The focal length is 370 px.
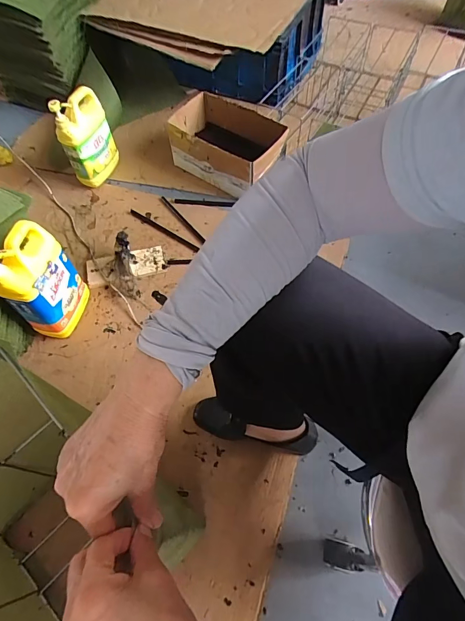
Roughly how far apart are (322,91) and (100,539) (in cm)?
140.0

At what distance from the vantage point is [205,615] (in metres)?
0.59

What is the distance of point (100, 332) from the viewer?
84.9 cm

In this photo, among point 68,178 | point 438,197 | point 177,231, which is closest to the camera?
point 438,197

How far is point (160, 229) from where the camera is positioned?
98.7 cm

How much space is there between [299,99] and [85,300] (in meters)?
0.89

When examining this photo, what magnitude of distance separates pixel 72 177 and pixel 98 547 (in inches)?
41.88

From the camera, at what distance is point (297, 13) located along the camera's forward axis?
104.9 cm

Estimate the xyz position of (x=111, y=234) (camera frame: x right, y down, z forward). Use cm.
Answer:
(-32.3, -20.2, 98.3)

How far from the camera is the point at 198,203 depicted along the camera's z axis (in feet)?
3.40

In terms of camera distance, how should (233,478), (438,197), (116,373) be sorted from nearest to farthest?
(438,197) → (233,478) → (116,373)

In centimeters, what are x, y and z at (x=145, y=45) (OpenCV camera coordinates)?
(-24.1, -72.5, 103.2)

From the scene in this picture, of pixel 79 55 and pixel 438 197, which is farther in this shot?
pixel 79 55

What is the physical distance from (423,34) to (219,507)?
4.663 ft

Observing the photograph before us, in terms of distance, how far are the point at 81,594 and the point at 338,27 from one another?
153.4 centimetres

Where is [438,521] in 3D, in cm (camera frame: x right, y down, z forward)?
(15.8, 16.2, 28.8)

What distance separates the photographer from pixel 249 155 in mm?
1152

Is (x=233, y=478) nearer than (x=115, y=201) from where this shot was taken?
Yes

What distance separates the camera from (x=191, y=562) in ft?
2.06

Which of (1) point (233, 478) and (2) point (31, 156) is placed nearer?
(1) point (233, 478)

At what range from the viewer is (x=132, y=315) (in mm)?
868

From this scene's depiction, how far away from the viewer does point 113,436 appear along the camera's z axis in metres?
0.26

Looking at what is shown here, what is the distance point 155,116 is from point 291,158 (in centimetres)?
103.4
